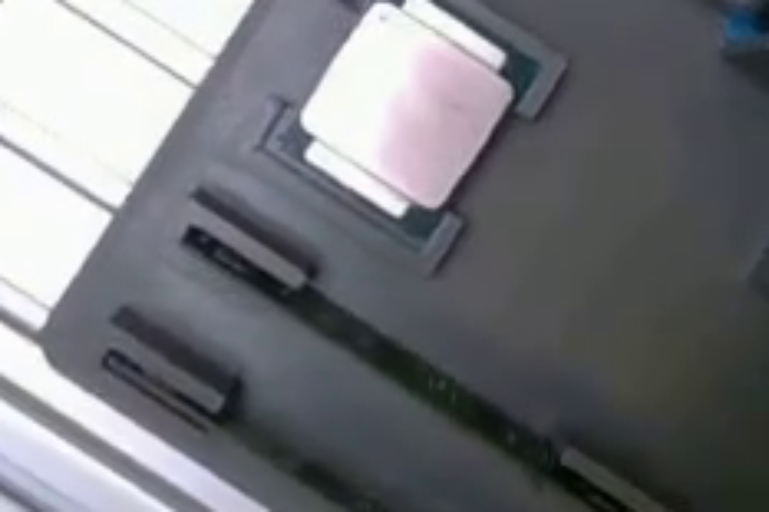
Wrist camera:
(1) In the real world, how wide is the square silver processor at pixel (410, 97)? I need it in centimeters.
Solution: 4.2 cm.
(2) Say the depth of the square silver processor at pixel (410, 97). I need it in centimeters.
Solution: 31.9 cm.
